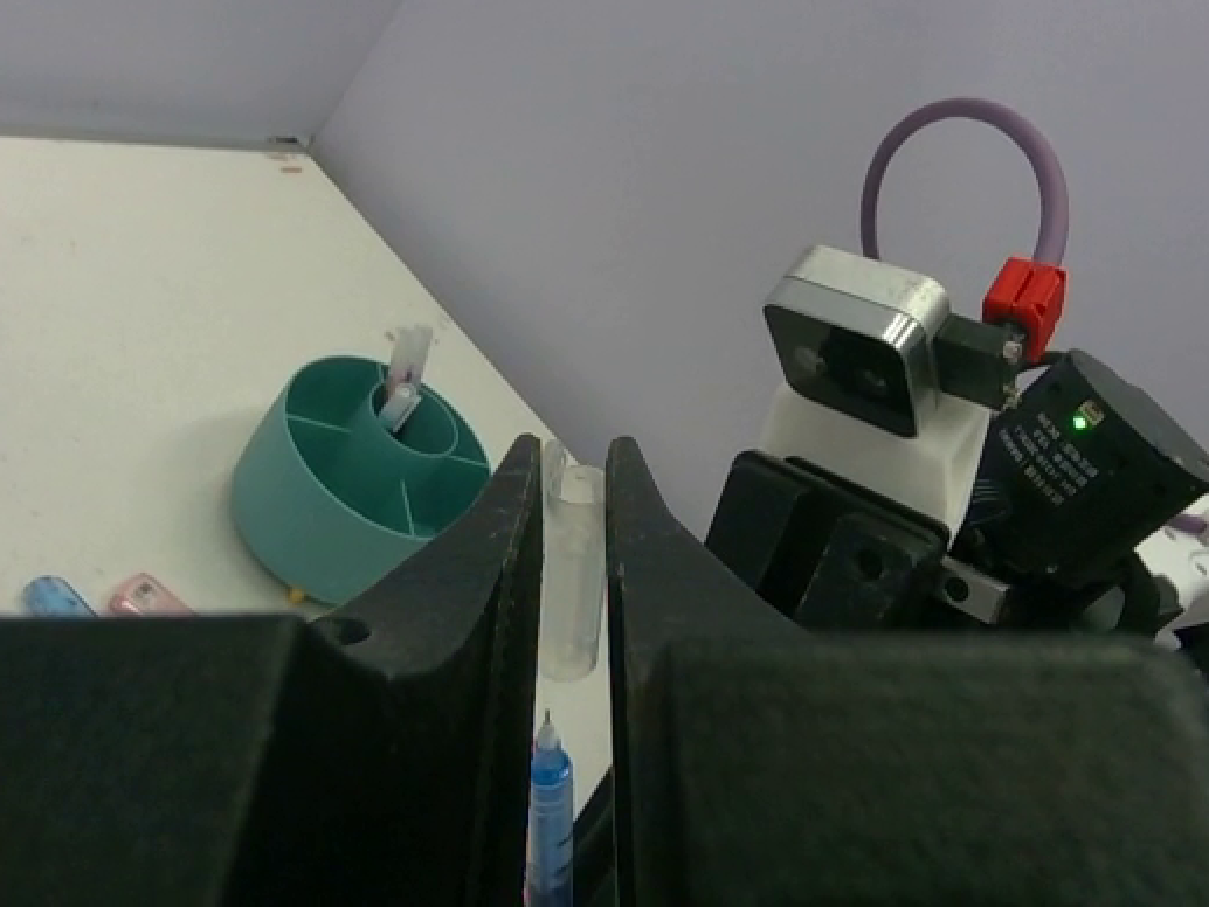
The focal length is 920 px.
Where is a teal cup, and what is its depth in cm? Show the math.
Position in the image: (337, 499)
Endpoints: (260, 562), (431, 391)
Apparent span = √((431 − 260)² + (562 − 391)²) = 242 px
Real span ≈ 14.3 cm
Depth = focal length × real span / apparent span = 920 × 14.3 / 242 = 54.4 cm
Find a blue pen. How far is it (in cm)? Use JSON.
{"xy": [550, 772], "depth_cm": 17.0}
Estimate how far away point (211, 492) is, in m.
0.575
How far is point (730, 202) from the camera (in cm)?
83.2
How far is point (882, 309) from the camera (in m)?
0.215
